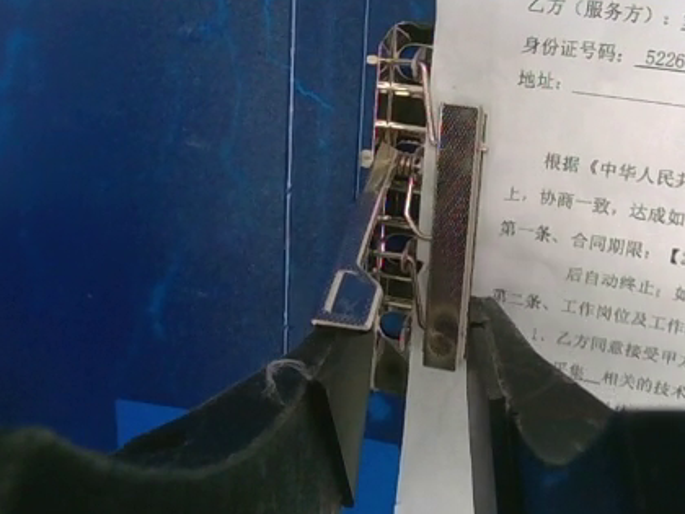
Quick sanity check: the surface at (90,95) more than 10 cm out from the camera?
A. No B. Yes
B
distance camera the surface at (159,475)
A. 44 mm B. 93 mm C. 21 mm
A
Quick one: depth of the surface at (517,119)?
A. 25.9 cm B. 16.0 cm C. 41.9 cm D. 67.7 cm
B
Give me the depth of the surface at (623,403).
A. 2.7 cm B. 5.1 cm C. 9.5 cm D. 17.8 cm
D
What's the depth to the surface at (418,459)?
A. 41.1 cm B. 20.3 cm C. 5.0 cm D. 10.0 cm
B
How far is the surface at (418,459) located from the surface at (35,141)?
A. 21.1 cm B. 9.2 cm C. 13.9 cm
C
